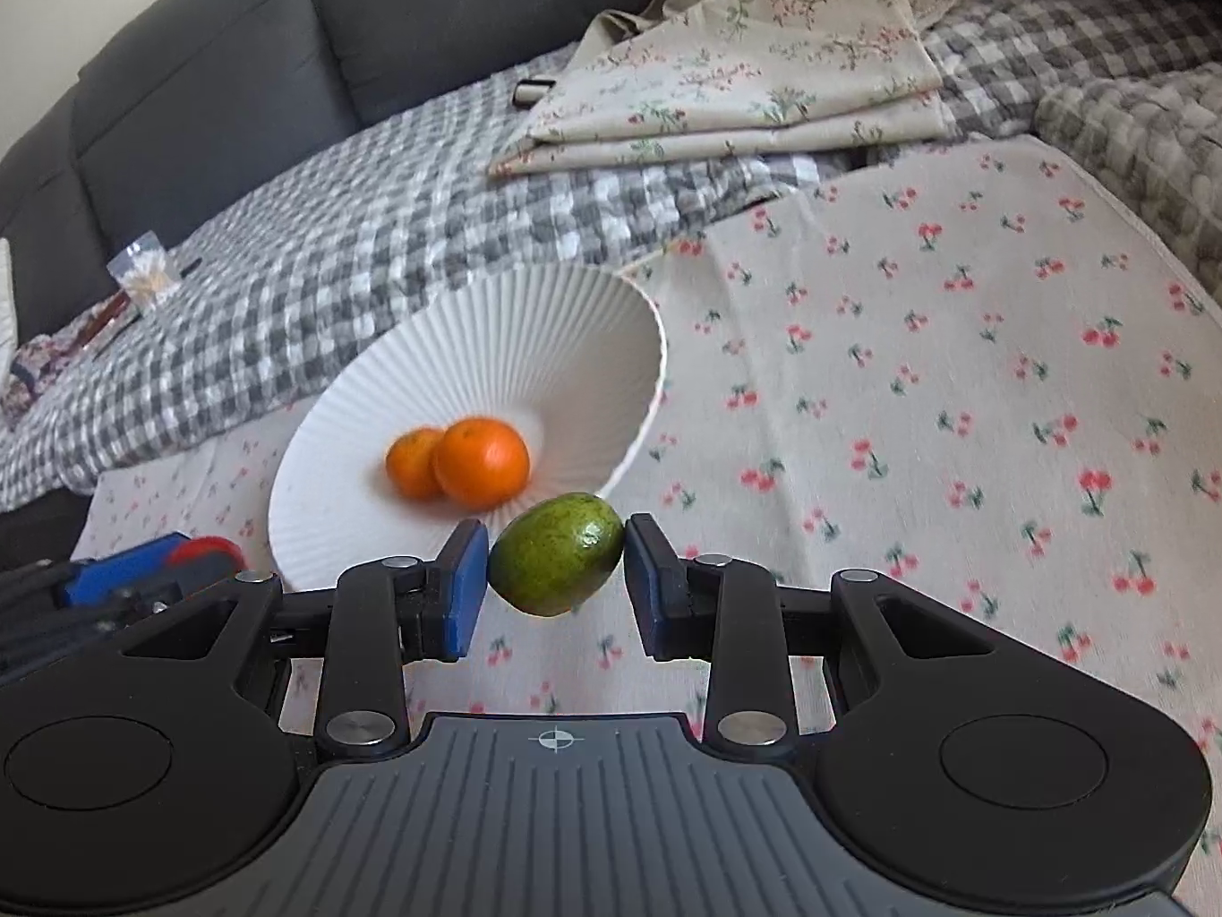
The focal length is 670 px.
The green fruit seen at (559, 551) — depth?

12.9 centimeters.

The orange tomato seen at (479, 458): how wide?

4.2 centimeters.

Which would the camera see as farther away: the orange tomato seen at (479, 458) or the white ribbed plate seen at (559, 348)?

The white ribbed plate.

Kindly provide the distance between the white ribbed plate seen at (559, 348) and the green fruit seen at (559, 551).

21.6 centimeters.

